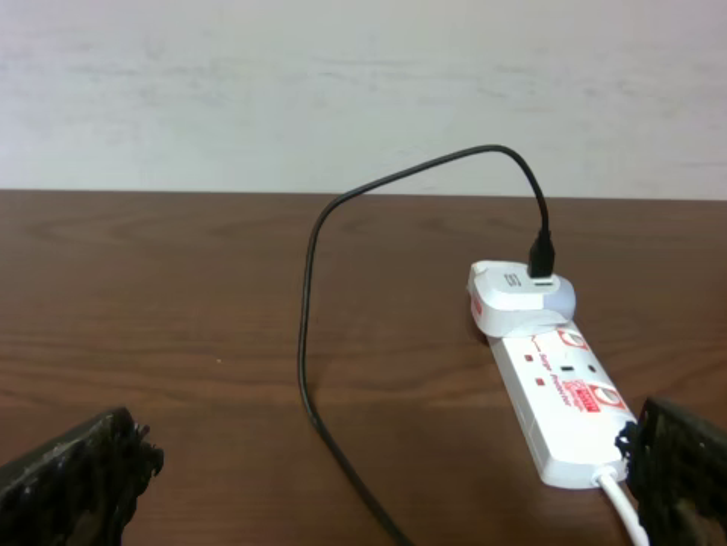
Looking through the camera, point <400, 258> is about 47 cm away.
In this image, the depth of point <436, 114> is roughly 58 cm.
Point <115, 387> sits 33 cm from the camera.
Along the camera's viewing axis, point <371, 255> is 48 cm out.
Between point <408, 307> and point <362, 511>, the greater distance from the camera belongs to point <408, 307>.
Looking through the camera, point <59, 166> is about 60 cm away.
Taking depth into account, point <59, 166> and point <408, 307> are 47 cm apart.
